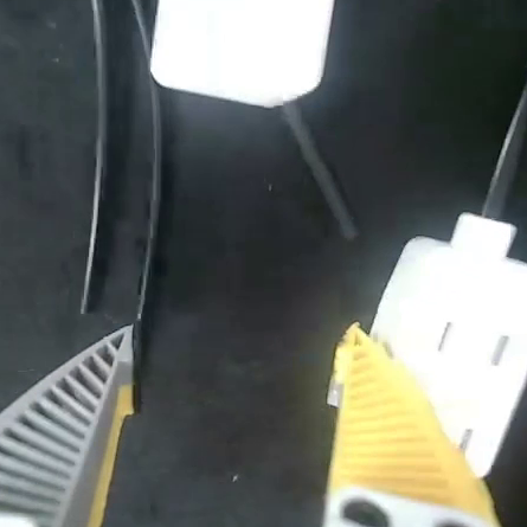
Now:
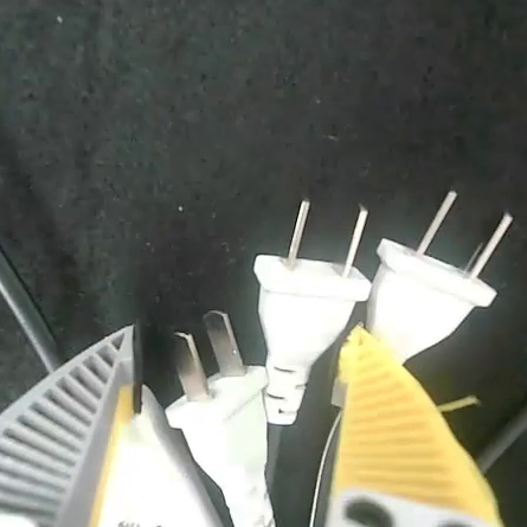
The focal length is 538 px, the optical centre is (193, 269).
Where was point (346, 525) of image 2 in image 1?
on the gripper
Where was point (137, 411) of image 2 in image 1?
moved
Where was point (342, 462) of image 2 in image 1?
on the gripper
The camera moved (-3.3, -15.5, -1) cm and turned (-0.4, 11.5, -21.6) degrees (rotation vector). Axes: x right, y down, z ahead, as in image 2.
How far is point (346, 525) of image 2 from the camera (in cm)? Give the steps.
Match in image 1: it moves with the camera, so can't triangulate
Estimated depth: about 7.2 cm
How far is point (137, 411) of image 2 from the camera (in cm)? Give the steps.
Match in image 1: it moved, so can't triangulate
Estimated depth: about 11.2 cm
